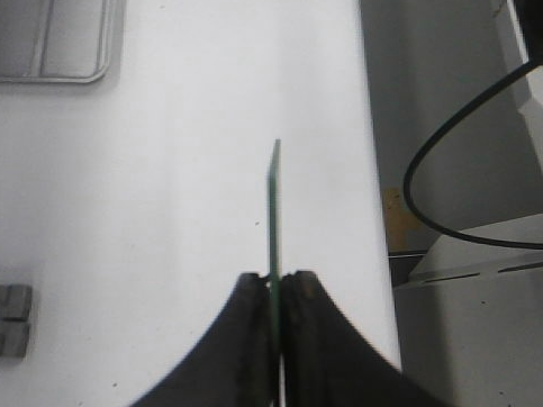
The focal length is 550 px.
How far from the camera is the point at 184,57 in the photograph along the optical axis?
1.260ft

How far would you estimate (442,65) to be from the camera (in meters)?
1.261

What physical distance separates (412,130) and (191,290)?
0.962 m

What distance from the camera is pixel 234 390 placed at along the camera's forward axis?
74mm

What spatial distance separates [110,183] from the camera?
1.150 ft

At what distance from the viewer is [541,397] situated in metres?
0.652

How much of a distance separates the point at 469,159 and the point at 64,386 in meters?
1.052

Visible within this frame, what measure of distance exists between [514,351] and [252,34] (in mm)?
512

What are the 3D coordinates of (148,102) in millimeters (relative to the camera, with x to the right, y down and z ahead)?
(-83, -68, 371)

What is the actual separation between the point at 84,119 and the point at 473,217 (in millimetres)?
957

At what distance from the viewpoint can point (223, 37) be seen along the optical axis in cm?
39.2

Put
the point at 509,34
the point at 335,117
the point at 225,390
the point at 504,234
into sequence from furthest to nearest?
the point at 504,234 → the point at 509,34 → the point at 335,117 → the point at 225,390

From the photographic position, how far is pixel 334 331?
9.5cm

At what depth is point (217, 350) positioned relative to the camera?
8.9cm

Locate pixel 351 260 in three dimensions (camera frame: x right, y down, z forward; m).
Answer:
(0.050, 0.035, 0.346)

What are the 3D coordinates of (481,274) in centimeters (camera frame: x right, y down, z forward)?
(27.8, 9.4, 73.6)

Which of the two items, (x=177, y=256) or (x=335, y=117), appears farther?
(x=335, y=117)

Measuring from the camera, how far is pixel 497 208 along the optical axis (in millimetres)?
1157

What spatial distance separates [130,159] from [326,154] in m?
0.128

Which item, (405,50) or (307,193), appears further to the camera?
(405,50)

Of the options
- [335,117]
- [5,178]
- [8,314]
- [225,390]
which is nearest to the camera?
[225,390]

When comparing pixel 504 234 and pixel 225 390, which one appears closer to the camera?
pixel 225 390

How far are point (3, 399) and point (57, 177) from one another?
0.428 ft
